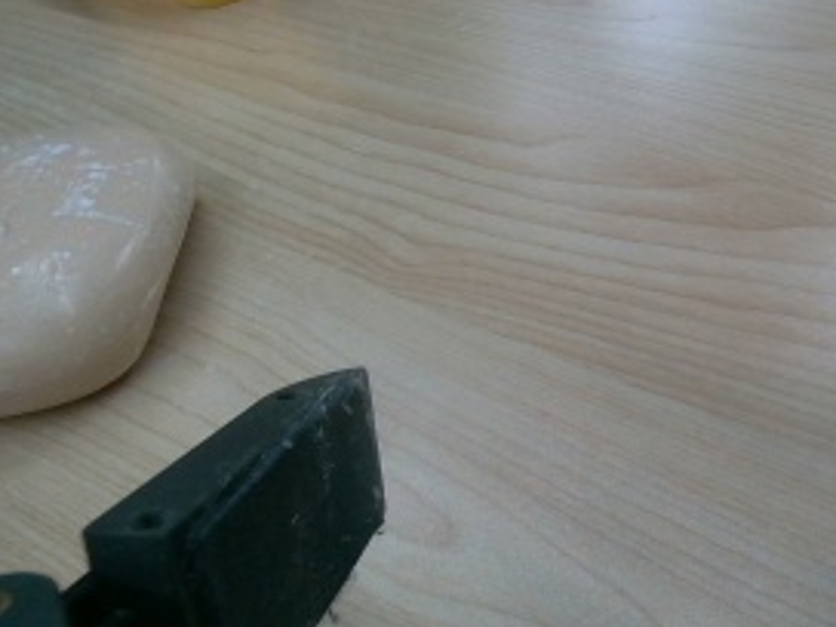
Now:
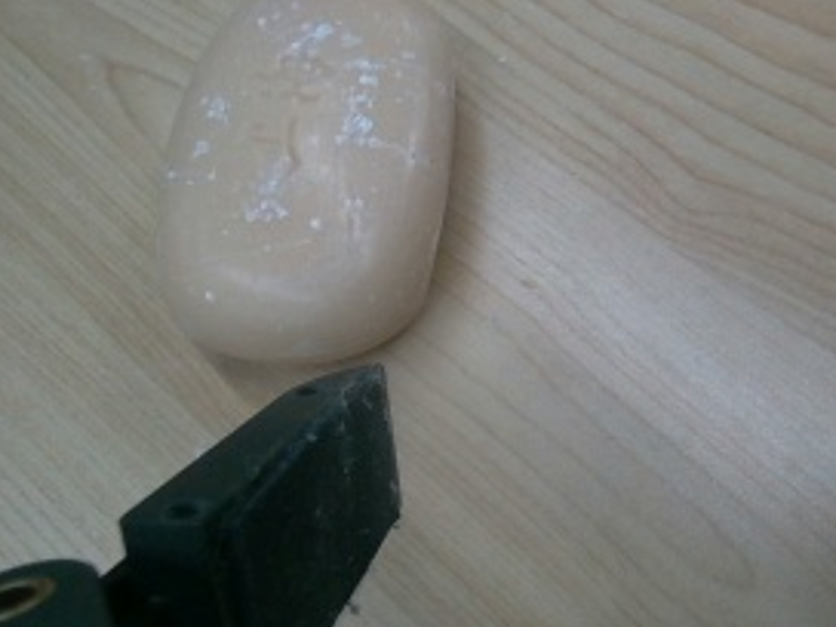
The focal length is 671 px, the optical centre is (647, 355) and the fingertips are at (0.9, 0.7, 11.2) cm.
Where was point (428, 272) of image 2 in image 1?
[146, 326]
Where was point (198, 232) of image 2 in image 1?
out of view
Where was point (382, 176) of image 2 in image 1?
[97, 236]
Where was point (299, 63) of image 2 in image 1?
[32, 169]
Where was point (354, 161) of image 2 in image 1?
[70, 226]
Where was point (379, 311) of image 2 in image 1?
[80, 342]
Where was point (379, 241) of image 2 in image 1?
[84, 282]
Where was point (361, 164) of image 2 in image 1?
[76, 228]
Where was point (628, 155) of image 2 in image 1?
[357, 235]
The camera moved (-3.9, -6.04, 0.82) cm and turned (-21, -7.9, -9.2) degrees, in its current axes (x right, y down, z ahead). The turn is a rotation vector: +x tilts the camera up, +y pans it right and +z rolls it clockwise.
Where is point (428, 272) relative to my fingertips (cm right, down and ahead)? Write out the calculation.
Match in image 1: (146, 326)
Lens distortion: small
Without the rotation = (146, 326) rotated by (21, 7.9, 9.2) degrees = (265, 2)
Parallax in y = 2 - 272 = -270 px
Pixels from centre = 2 - 355 = -353 px
Depth = (focal length × move down - pixels from centre × move ahead) / parallax = (671 × (-6.04) - (-353) × 0.82) / (-270) = (-4052.84 - (-289.46)) / (-270) = -3763.38 / (-270) = 13.9 cm
Right of the camera = (x - centre x) × depth / focal length = (428 - 647) × 13.9 / 671 = -4.5 cm
Down from the camera = (y - centre y) × depth / focal length = (272 - 355) × 13.9 / 671 = -1.7 cm
Offset = (right, down, depth) - fingertips = (-4.5, -1.7, 13.9) - (0.9, 0.7, 11.2) = (-5.4, -2.4, 2.7) cm
Between the fingers? no
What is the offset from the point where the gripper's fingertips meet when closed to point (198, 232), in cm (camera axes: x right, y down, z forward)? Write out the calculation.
Match in image 1: out of view, so can't triangulate
Depth ≈ 12.3 cm
Right of the camera = (x - centre x) × depth / focal length = (198 - 647) × 12.3 / 671 = -8.2 cm
Down from the camera = (y - centre y) × depth / focal length = (232 - 355) × 12.3 / 671 = -2.3 cm
Offset = (right, down, depth) - fingertips = (-8.2, -2.3, 12.3) - (0.9, 0.7, 11.2) = (-9.1, -3.0, 1.1) cm
Between the fingers? no
